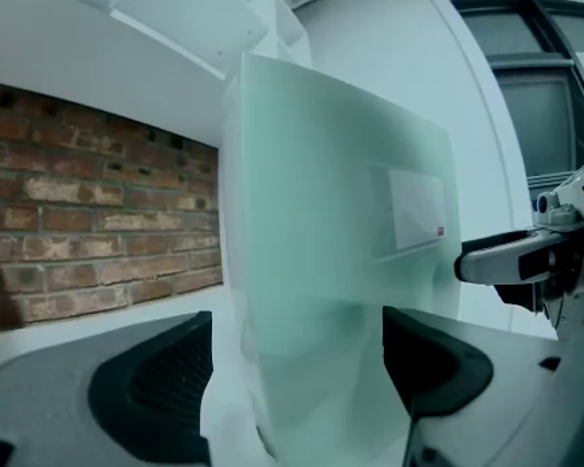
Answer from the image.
What's the camera depth reading for the case at [330, 259]?
3.3 in.
depth check: the point at [337, 108] vs the point at [189, 240], which is farther
The point at [189, 240].
From where this photo was taken, how far away is the point at [196, 316]?
3.0 in.
At what distance from the camera does the point at [324, 220] appear?
3.3 in.
